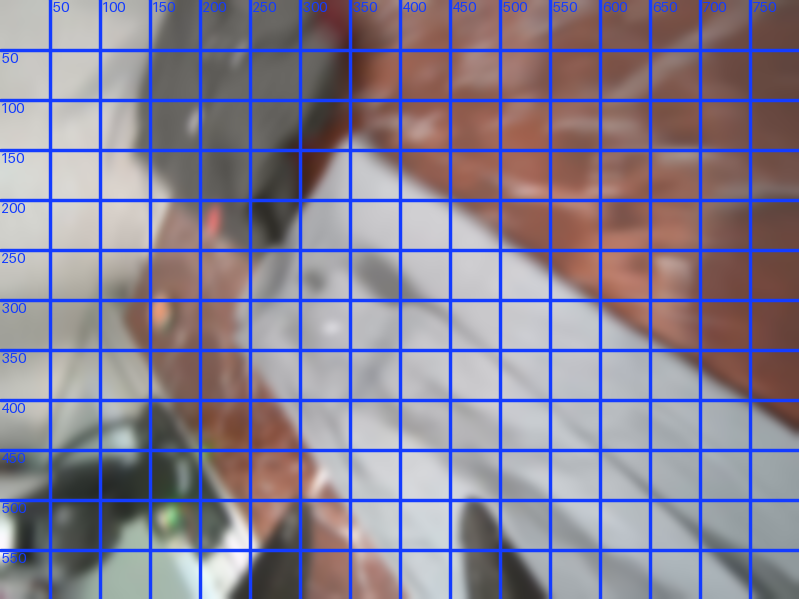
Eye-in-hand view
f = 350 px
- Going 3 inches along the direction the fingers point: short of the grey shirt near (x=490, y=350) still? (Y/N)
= Y
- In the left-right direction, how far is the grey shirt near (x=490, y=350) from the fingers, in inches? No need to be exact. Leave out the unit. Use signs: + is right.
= 3
